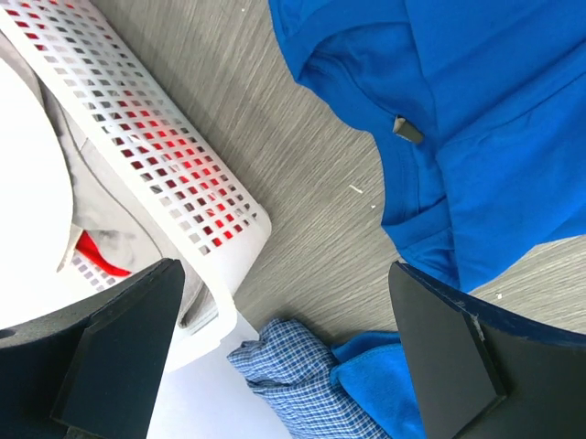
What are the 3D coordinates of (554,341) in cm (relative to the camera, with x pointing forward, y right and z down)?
(6.4, 4.7, 2.2)

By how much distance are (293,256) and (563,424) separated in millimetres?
276

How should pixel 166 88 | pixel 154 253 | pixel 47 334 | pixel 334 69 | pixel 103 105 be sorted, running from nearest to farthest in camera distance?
pixel 47 334 → pixel 334 69 → pixel 103 105 → pixel 166 88 → pixel 154 253

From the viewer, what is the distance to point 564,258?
0.20m

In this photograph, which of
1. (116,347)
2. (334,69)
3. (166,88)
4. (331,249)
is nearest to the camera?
(116,347)

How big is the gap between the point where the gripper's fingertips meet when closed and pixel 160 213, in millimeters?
113

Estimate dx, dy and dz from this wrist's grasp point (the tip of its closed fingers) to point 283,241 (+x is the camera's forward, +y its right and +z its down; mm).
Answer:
(181, -6, 0)

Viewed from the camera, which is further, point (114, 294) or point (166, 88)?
point (166, 88)

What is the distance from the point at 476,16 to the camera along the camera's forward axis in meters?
0.17

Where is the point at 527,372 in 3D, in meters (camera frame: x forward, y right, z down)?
(0.063, 0.042, 0.027)

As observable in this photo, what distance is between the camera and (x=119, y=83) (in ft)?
0.92

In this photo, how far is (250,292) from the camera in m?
0.40

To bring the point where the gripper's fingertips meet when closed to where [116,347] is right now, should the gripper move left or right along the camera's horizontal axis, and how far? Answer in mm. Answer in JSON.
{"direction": "left", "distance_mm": 42}

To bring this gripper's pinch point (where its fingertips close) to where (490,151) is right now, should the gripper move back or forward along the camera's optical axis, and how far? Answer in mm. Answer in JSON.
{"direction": "forward", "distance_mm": 35}

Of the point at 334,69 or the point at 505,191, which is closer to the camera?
the point at 505,191

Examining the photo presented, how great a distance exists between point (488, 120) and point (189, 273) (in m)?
0.28

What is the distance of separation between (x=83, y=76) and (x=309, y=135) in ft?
0.55

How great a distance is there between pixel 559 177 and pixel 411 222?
0.08 m

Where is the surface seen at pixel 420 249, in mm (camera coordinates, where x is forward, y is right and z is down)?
(234, 82, 18)

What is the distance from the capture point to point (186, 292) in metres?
0.35

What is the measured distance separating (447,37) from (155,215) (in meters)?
0.19

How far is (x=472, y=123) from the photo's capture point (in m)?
0.18

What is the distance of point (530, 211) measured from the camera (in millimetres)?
183

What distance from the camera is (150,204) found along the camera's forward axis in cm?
22.6

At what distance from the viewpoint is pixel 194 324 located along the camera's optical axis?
1.101 feet

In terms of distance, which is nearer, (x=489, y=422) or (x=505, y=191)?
(x=489, y=422)

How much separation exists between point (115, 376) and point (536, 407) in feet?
0.31
